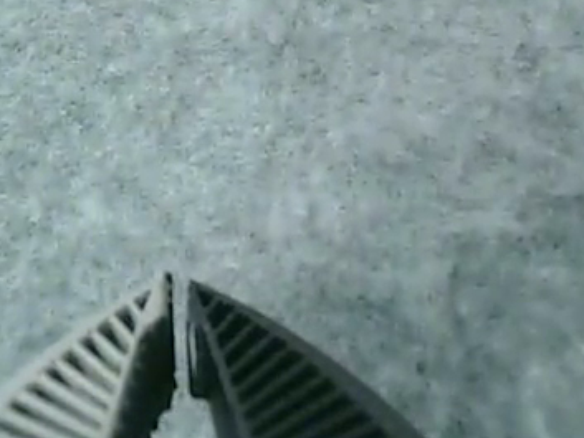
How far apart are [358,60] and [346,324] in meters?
0.07

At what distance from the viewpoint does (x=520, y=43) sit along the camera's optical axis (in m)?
0.20

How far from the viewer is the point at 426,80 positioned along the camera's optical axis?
19.3cm

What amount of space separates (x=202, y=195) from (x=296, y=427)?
96 millimetres

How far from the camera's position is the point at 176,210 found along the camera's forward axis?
183 millimetres

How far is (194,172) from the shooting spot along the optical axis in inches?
7.27

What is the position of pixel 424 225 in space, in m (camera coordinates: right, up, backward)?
(0.031, -0.001, -0.180)

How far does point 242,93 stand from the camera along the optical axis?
192 mm

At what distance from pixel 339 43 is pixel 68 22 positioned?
0.243 feet

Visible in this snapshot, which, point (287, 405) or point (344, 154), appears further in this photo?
point (344, 154)

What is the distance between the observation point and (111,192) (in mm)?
184

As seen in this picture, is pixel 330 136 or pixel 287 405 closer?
pixel 287 405

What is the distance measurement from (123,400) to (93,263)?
3.38 inches

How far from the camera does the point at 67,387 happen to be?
0.10 metres

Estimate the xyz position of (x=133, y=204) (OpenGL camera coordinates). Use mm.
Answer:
(-40, 4, -184)

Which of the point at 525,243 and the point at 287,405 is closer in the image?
the point at 287,405

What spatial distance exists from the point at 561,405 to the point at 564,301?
0.02m

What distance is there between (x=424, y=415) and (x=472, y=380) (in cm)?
1.3

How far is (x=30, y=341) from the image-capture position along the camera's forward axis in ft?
0.57

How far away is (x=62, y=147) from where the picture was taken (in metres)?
0.19

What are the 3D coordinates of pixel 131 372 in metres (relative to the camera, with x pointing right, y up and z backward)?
(-0.022, -0.021, -0.103)
